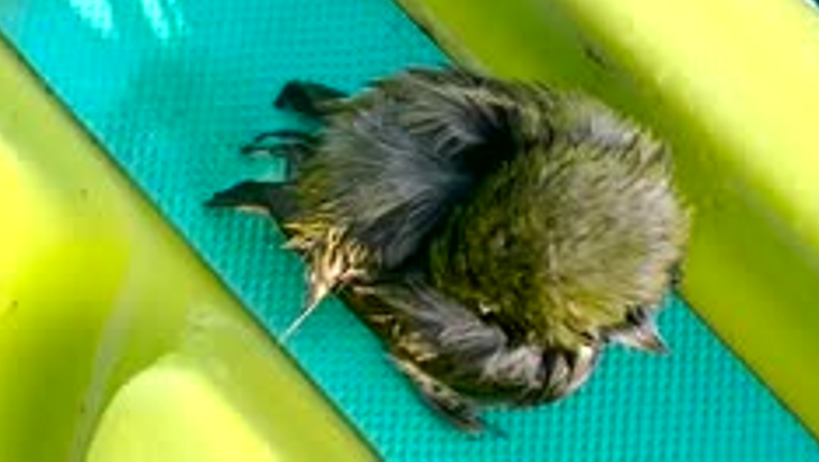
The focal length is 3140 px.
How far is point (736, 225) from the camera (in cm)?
76.1
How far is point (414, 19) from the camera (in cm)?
78.4
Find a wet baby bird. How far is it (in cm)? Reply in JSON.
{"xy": [477, 229], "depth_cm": 68.9}
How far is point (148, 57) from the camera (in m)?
0.781
